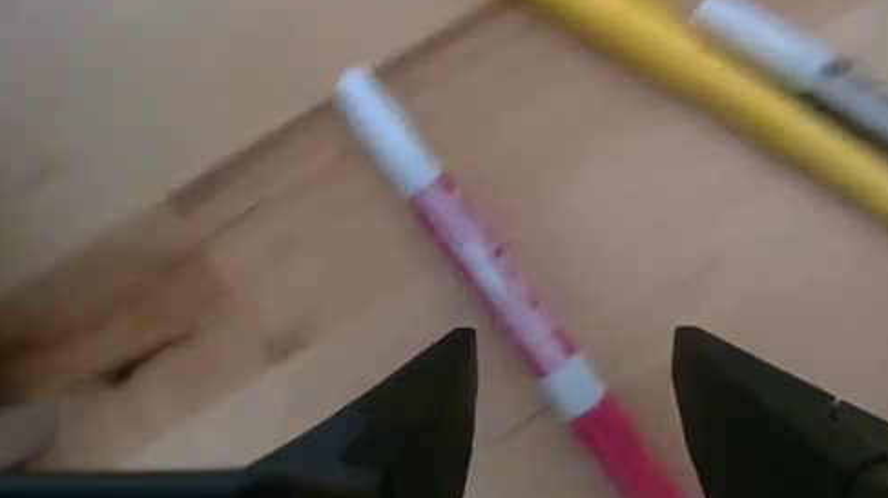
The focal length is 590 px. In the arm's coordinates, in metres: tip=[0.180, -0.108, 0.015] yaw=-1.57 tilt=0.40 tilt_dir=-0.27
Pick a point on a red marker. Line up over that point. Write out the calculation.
Red marker: pixel (487, 278)
Spot straight below the gripper: (558, 342)
Gap right in the picture ≈ -0.016 m
Gap up in the picture ≈ 0.015 m
Picture right, in the arm's axes = (cos(yaw), sin(yaw)) = (cos(-1.57), sin(-1.57)) = (0.001, -1.000)
Picture up, in the arm's axes = (-sin(yaw), cos(yaw)) = (1.000, 0.001)
Move = gap right × picture right + gap up × picture up = -0.016 × (0.001, -1.000) + 0.015 × (1.000, 0.001) = (0.015, 0.016) m
Goal = tip + move = (0.180, -0.108) + (0.015, 0.016) = (0.195, -0.092) m
Distance to move = √(0.015² + 0.016²) = 0.022 m
Lined up already (within 0.02 m)? 0.022 ≥ 0.02, so no
